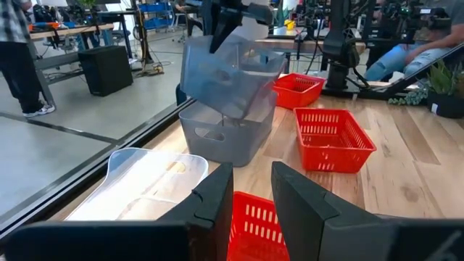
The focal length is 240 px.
Prompt: Suppose you drive the end effector forward by 0.1 m. Would you still come up short of the grey basket at column 228, row 76? Reply YES or NO.
Response: YES

Prompt: What's the vertical misalignment between the gripper heading and the grey basket at column 228, row 76, seen in the wrist cam, in m? Leave out the unit. Count up as positive.
Response: +0.016

Prompt: Gripper needs to go left or right to reach the grey basket at column 228, row 76?
Response: left

